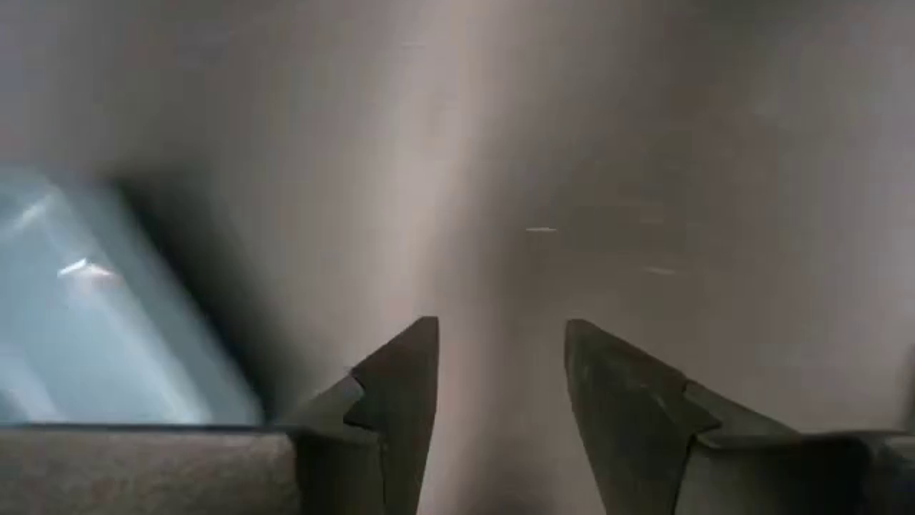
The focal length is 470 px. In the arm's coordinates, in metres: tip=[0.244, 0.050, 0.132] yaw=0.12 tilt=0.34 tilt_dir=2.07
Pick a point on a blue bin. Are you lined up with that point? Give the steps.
Blue bin: at (86, 315)
Where the gripper would land: (516, 290)
Offset right in the picture ~ -0.247 m
Offset up in the picture ~ -0.015 m
Picture right, in the arm's axes = (cos(yaw), sin(yaw)) = (cos(0.12), sin(0.12)) = (0.993, 0.120)
Picture up, in the arm's axes = (-sin(yaw), cos(yaw)) = (-0.120, 0.993)
Move = offset right * picture right + offset up * picture up = -0.247 * (0.993, 0.120) + (-0.015) * (-0.120, 0.993) = (-0.243, -0.045) m
Goal = tip + move = (0.244, 0.050) + (-0.243, -0.045) = (0.001, 0.005) m
Length of the move = sqrt((-0.243)**2 + (-0.045)**2) = 0.247 m
Lined up (within 0.02 m)? 0.247 >= 0.02, so no
